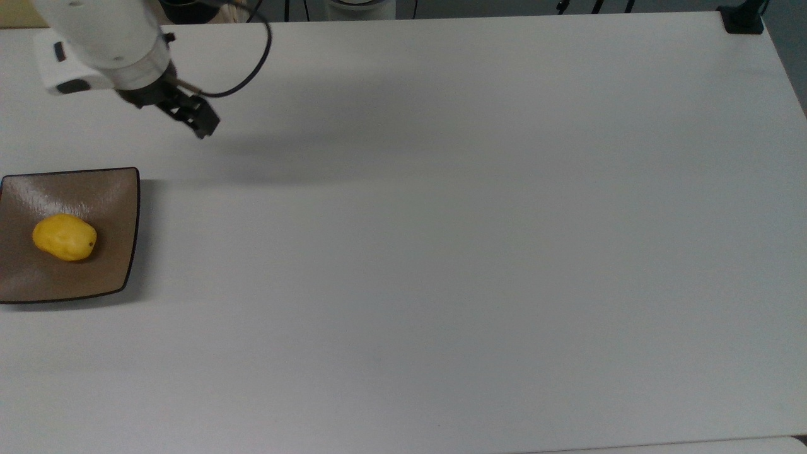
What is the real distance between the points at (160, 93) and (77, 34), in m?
0.151
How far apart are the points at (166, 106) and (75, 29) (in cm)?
20.1
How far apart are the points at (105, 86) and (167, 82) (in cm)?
7.1
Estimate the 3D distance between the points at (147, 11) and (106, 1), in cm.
8.3
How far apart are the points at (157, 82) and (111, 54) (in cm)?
8.9
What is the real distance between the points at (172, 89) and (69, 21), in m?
0.186
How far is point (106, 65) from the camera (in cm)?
54.8
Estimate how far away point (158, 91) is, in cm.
63.6
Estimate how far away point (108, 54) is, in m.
0.534
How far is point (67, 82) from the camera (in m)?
0.571
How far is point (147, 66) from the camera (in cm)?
57.8
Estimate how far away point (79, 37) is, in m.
0.497
